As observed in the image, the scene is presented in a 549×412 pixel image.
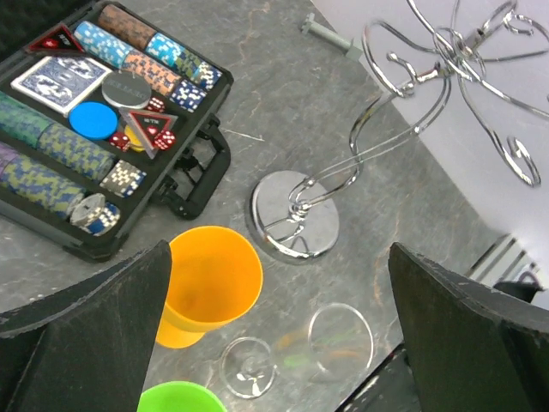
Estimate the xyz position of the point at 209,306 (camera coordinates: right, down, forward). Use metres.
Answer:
(-0.063, 0.098, 0.362)

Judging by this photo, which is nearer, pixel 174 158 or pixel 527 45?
pixel 174 158

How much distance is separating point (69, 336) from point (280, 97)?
619 mm

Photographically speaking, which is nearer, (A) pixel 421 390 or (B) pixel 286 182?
(A) pixel 421 390

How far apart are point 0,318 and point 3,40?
18.93 inches

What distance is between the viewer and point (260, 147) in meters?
0.586

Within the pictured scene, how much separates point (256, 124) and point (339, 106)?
7.66 inches

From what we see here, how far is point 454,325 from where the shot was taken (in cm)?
9.2

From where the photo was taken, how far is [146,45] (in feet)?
1.679

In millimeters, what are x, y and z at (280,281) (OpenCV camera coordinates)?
(9, 102, 496)

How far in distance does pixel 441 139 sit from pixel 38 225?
0.712 metres

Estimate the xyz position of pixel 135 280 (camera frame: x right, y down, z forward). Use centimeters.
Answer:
(-4.2, 2.2, 11.3)

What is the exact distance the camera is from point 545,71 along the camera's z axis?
59.7 cm

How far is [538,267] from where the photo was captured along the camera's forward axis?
726mm

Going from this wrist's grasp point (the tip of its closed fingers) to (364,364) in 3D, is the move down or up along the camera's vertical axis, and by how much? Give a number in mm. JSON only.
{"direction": "down", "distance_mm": 94}

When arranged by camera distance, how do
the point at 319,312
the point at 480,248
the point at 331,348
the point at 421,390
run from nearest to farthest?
the point at 421,390, the point at 319,312, the point at 331,348, the point at 480,248

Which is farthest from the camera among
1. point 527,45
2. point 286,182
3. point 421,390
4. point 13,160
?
point 527,45

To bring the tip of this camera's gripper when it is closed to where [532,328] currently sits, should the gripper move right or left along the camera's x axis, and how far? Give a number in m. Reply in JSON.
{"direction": "right", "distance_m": 0.045}

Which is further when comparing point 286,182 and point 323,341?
point 286,182

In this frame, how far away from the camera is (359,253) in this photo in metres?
0.569

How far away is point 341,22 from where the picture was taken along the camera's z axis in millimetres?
848

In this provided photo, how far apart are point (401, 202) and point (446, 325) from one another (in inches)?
23.22

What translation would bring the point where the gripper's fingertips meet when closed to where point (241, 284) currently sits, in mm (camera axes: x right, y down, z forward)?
(-32, 51, 182)

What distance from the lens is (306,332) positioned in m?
0.257

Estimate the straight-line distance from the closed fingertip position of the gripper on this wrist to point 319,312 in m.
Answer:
0.135

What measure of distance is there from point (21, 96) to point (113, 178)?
13.9 centimetres

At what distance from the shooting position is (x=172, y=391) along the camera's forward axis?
9.99 inches
